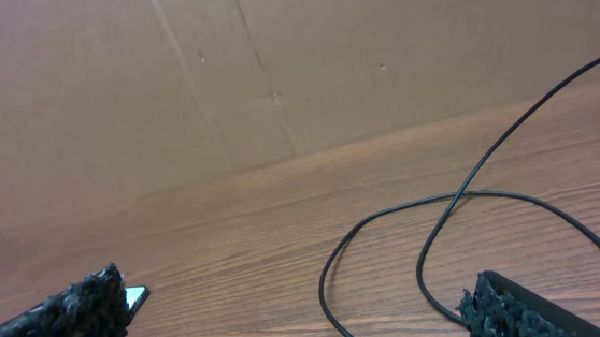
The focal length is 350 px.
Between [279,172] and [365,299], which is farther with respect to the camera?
[279,172]

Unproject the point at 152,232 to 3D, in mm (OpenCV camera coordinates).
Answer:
(-253, 109, 603)

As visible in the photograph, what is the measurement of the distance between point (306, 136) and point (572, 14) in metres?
0.45

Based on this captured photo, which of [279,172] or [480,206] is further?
[279,172]

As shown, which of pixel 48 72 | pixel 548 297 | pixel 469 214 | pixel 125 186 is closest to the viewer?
pixel 548 297

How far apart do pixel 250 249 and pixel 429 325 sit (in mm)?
245

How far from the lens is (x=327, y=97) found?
0.61m

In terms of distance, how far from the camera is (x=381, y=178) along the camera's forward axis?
1.623 ft

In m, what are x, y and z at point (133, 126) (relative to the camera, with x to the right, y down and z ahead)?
(-0.332, -0.085, 0.699)

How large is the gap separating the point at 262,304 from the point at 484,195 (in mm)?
270

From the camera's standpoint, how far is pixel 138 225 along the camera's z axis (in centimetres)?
64.6

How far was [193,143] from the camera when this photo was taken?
2.278 feet

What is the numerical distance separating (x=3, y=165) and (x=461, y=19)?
0.99 m

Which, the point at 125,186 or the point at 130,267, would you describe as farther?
the point at 125,186

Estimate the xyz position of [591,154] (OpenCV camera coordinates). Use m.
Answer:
(0.329, -0.016, 0.383)

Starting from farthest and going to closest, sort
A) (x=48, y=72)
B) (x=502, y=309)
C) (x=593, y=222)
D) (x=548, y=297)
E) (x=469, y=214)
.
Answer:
(x=48, y=72)
(x=469, y=214)
(x=593, y=222)
(x=548, y=297)
(x=502, y=309)

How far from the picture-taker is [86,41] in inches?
24.89

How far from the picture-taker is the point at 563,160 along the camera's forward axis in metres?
0.39

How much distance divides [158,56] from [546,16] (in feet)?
2.06

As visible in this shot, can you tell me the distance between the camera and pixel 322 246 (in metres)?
0.41

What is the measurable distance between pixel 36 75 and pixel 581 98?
3.111ft

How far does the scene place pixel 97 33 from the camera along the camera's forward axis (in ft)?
2.04

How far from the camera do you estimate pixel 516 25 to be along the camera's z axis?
19.99 inches
